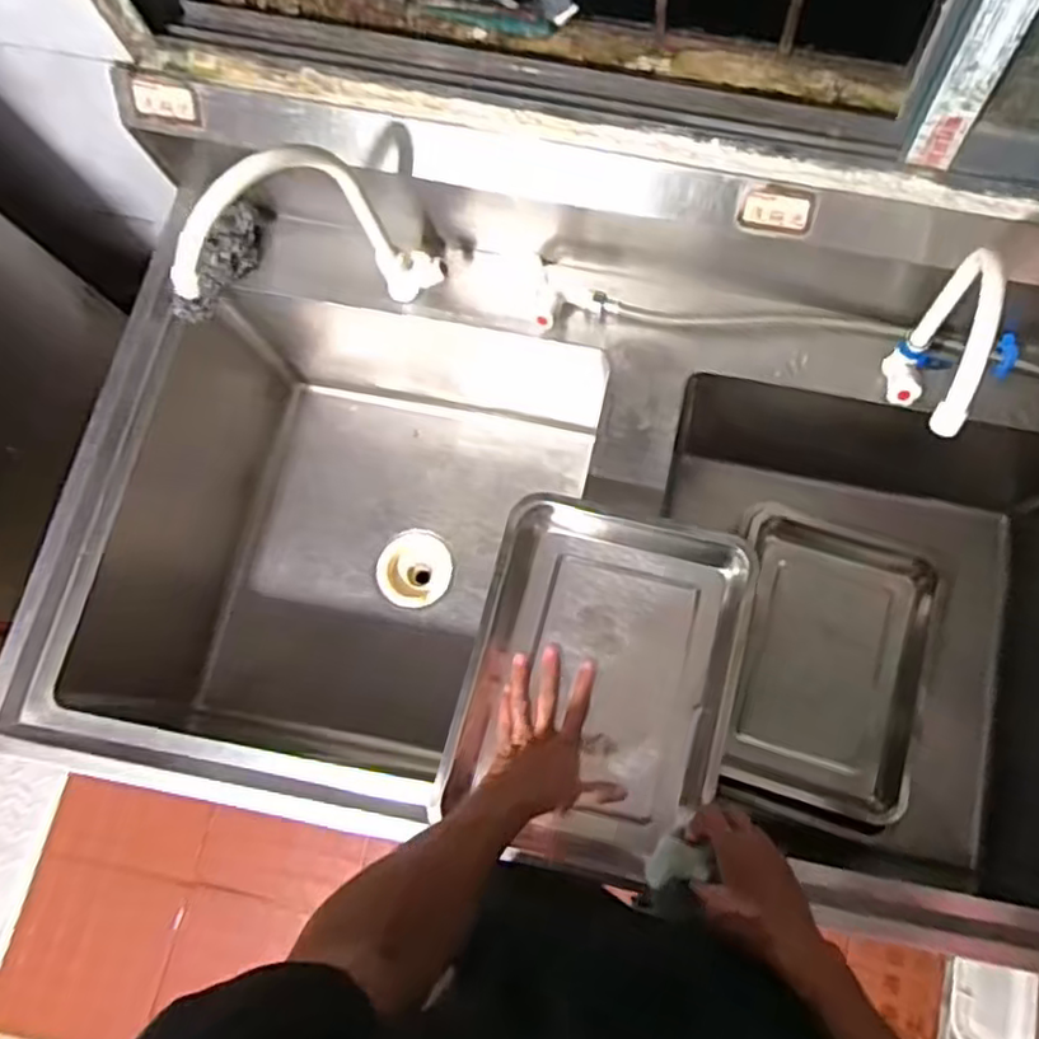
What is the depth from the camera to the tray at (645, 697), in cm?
81.8
